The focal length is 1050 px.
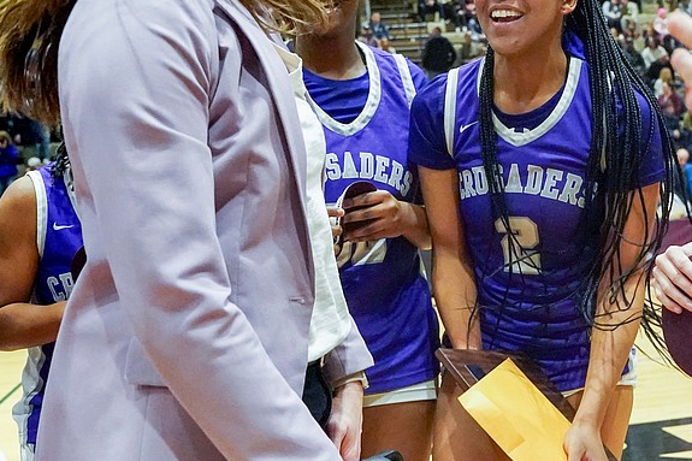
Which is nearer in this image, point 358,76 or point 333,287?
point 333,287

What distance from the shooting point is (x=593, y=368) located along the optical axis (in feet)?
8.18

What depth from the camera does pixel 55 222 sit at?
248 cm

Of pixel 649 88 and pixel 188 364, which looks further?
pixel 649 88

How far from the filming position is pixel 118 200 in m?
1.29

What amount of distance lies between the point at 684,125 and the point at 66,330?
47.5 ft

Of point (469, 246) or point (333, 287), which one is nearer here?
point (333, 287)

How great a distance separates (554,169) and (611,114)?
0.20m

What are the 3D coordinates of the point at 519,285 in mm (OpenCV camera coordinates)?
(437, 140, 2624)

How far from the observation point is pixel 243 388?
128 cm

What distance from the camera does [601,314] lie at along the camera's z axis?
253cm

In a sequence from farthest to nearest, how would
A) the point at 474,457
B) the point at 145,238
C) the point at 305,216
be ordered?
the point at 474,457, the point at 305,216, the point at 145,238

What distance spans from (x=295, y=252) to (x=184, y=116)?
10.9 inches

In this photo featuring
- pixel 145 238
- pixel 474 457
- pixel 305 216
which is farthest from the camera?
pixel 474 457

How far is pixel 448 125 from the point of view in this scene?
2693 millimetres

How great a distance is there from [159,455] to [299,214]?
0.38 metres

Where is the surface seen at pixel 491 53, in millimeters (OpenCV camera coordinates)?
(388, -472, 2767)

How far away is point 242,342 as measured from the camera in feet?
4.25

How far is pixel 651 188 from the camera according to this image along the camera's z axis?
2.55m

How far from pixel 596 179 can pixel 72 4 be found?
4.74ft

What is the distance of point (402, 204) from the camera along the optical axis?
2.70 metres

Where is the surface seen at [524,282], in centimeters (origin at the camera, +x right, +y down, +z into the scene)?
(45, 13, 262)

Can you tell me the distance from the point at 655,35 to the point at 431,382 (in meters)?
15.0
